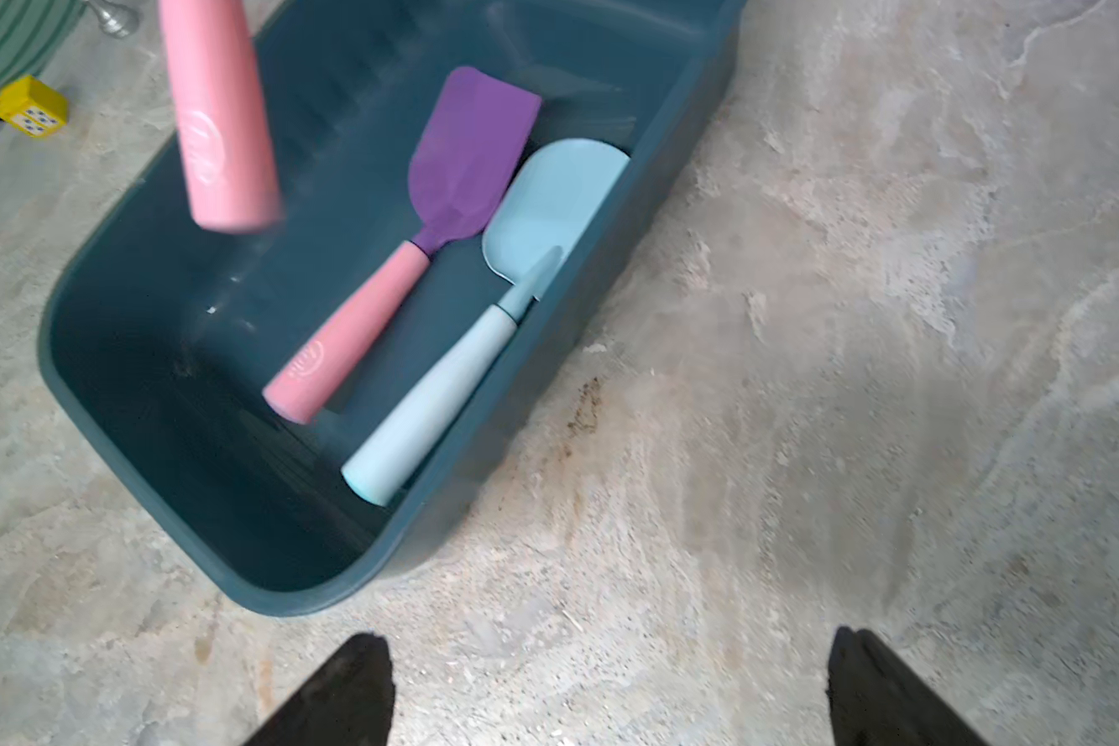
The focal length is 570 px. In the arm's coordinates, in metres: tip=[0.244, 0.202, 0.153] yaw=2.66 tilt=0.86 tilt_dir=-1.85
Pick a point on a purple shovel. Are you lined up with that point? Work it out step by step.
Purple shovel: pixel (478, 127)
Spot straight below the gripper: (676, 617)
Gap right in the picture ~ -0.093 m
Gap up in the picture ~ 0.226 m
Picture right, in the arm's axes = (cos(yaw), sin(yaw)) = (cos(2.66), sin(2.66)) = (-0.886, 0.463)
Picture up, in the arm's axes = (-sin(yaw), cos(yaw)) = (-0.463, -0.886)
Move = gap right * picture right + gap up * picture up = -0.093 * (-0.886, 0.463) + 0.226 * (-0.463, -0.886) = (-0.022, -0.243) m
Goal = tip + move = (0.244, 0.202) + (-0.022, -0.243) = (0.222, -0.041) m
Length of the move = sqrt((-0.022)**2 + (-0.243)**2) = 0.244 m
Lined up (within 0.02 m)? 0.244 >= 0.02, so no
